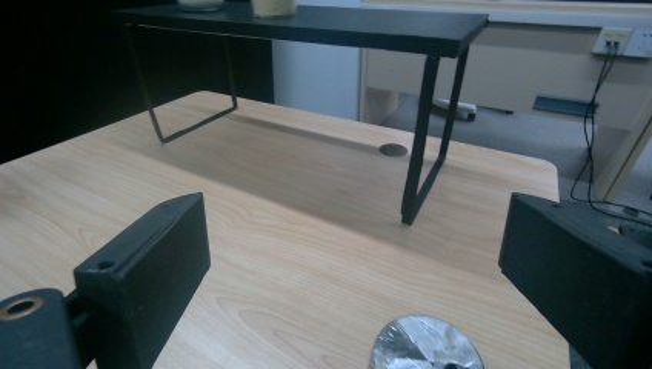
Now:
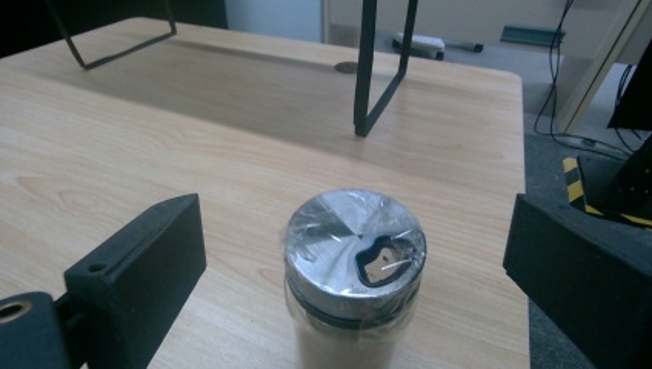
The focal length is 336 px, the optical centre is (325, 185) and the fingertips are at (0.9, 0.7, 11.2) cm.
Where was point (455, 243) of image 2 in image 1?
[500, 343]
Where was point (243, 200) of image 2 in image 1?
[305, 284]
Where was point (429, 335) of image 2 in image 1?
out of view
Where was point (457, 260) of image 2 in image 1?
[502, 361]
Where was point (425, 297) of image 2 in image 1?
out of view
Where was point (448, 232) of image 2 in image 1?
[492, 331]
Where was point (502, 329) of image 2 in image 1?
out of view
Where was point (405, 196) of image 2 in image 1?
[450, 289]
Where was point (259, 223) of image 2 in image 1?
[319, 308]
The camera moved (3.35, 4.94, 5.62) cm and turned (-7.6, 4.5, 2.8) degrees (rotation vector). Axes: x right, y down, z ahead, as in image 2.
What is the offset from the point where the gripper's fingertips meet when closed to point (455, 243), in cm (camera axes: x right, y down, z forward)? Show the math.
Same point in image 1: (500, 343)
Lens distortion: small
Corrected for the turn = (500, 343) rotated by (7.6, -4.5, -2.8) degrees = (466, 280)
Parallax in y = 280 − 243 = 37 px
Pixels from centre = 280 − 185 = 95 px
Depth = (focal length × move down − pixels from centre × move ahead) ÷ parallax = (336 × 4.94 − 95 × 5.62) ÷ 37 = (1659.84 − 533.9) ÷ 37 = 1125.94 ÷ 37 = 30.4 cm
Right of the camera = (x − centre x) × depth ÷ focal length = (455 − 325) × 30.4 ÷ 336 = 11.8 cm
Down from the camera = (y − centre y) × depth ÷ focal length = (243 − 185) × 30.4 ÷ 336 = 5.2 cm
From the fingertips = (right, down, depth) − fingertips = (11.8, 5.2, 30.4) − (0.9, 0.7, 11.2) = (10.9, 4.5, 19.2) cm
Between the fingers? no
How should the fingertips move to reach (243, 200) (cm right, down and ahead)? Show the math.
Same point in image 1: (305, 284)
Lens distortion: small
Corrected for the turn = (305, 284) rotated by (7.6, -4.5, -2.8) degrees = (283, 239)
Parallax in x = 283 − 243 = 40 px
Pixels from centre = 283 − 325 = -42 px
Depth = (focal length × move right − pixels from centre × move ahead) ÷ parallax = (336 × 3.35 − (-42) × 5.62) ÷ 40 = (1125.6 − (-236.04)) ÷ 40 = 1361.64 ÷ 40 = 34.0 cm
Right of the camera = (x − centre x) × depth ÷ focal length = (243 − 325) × 34.0 ÷ 336 = -8.3 cm
Down from the camera = (y − centre y) × depth ÷ focal length = (200 − 185) × 34.0 ÷ 336 = 1.5 cm
From the fingertips = (right, down, depth) − fingertips = (-8.3, 1.5, 34.0) − (0.9, 0.7, 11.2) = (-9.2, 0.8, 22.8) cm
Between the fingers? no
